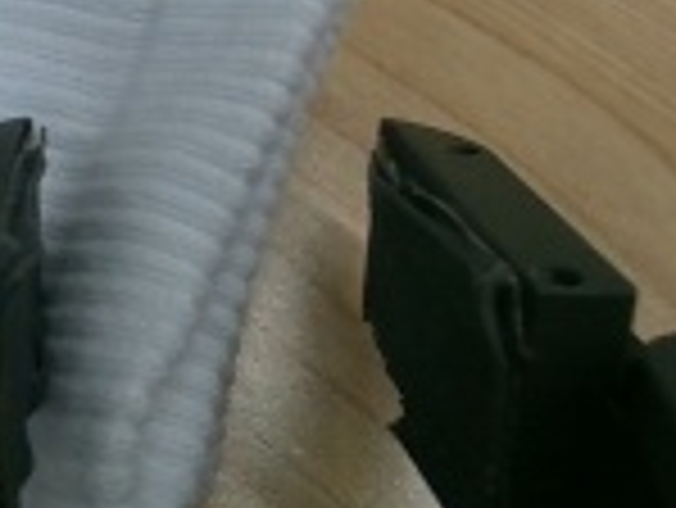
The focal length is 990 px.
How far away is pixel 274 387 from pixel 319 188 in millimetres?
25

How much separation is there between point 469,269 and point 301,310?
0.044 metres

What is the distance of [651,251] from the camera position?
13.1 centimetres

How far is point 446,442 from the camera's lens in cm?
8.6

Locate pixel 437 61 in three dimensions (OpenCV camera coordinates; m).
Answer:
(0.013, -0.025, 0.133)

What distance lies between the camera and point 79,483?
3.35 inches

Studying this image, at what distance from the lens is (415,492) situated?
0.117 meters

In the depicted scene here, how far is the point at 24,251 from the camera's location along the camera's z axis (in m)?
0.079

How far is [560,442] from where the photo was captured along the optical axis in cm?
7.8

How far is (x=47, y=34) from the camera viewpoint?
0.343 feet

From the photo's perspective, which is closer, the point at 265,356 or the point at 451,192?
the point at 451,192

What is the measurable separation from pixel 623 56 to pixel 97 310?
8.3 centimetres

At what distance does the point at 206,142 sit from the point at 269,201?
0.011 metres

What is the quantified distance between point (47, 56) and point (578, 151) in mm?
68

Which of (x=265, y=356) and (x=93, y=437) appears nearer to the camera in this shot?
(x=93, y=437)

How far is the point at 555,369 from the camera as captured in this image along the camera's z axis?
0.247 ft

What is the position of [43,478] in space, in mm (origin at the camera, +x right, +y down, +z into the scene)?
(-26, 20, 86)

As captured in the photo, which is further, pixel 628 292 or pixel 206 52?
pixel 206 52

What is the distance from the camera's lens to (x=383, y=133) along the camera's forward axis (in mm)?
99

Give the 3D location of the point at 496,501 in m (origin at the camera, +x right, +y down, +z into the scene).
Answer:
(0.011, 0.018, 0.079)
